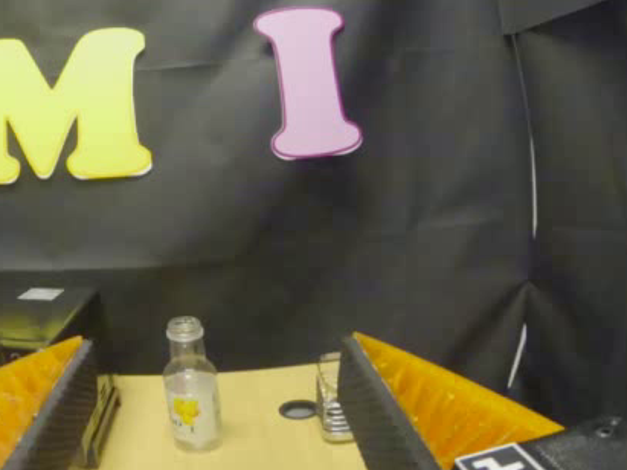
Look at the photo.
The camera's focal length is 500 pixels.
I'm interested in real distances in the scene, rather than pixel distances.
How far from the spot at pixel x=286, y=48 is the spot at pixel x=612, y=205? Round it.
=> 64 cm
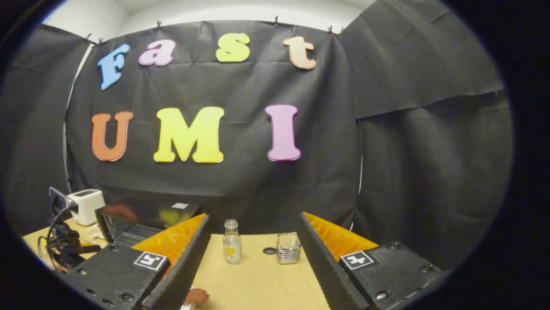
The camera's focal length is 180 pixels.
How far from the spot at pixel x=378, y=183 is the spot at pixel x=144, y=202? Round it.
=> 98 cm
